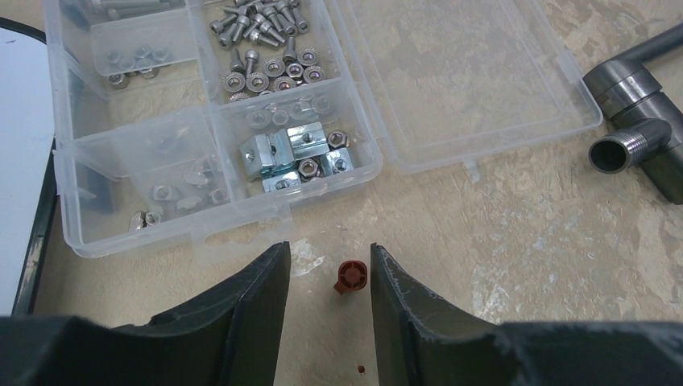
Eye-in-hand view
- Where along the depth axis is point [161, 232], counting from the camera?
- 5.7 in
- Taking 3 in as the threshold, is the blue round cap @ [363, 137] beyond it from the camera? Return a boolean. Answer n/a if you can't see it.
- n/a
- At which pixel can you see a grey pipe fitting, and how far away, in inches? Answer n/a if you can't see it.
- [636, 121], 7.3 in
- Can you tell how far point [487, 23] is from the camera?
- 8.9 in
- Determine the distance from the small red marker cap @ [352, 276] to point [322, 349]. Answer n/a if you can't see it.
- 1.4 in
